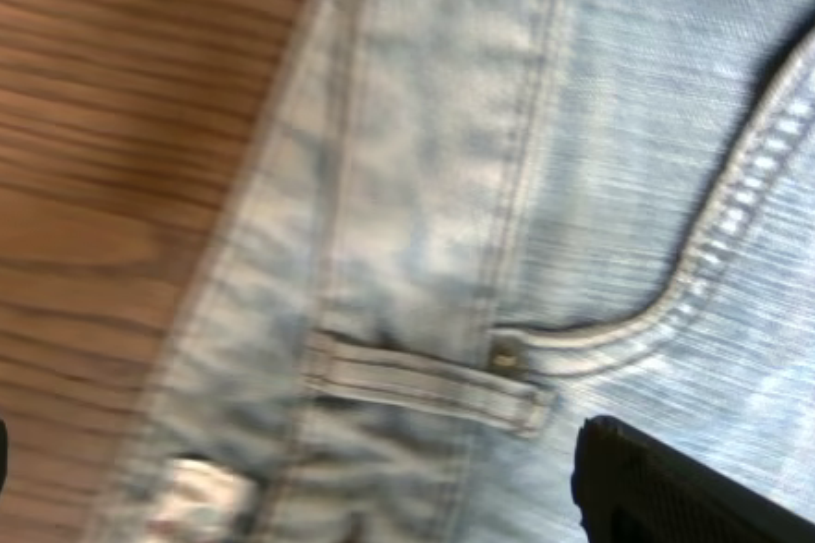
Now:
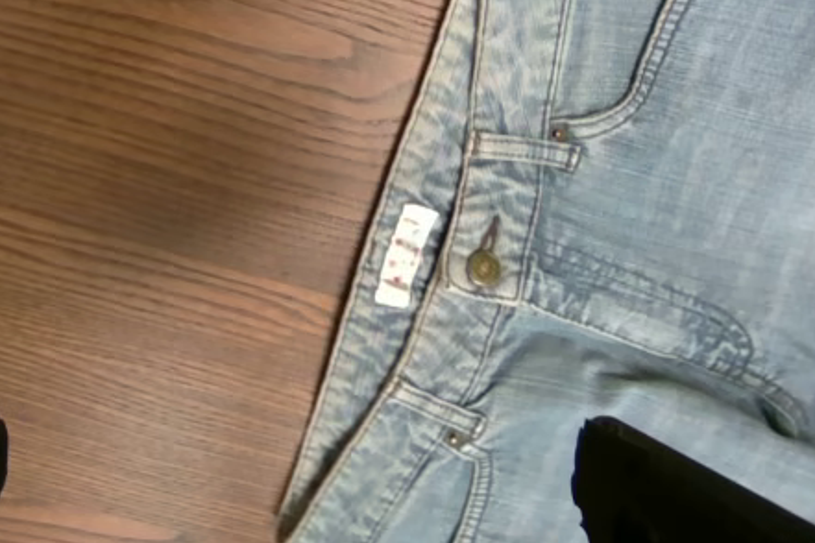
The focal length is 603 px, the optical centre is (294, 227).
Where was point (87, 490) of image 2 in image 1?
out of view
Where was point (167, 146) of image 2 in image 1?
out of view
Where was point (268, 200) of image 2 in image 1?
[39, 521]
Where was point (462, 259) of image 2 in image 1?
out of view
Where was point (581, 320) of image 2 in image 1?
out of view
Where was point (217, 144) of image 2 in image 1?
out of view
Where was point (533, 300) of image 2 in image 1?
out of view
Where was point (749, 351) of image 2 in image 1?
out of view
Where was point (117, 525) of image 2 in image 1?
out of view
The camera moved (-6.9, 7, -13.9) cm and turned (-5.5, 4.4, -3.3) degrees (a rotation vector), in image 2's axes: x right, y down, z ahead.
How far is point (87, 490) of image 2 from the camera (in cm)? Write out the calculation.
Match in image 1: out of view, so can't triangulate
Estimated depth ≈ 33.3 cm
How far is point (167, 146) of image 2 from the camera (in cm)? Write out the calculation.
Match in image 1: out of view, so can't triangulate
Estimated depth ≈ 28.5 cm
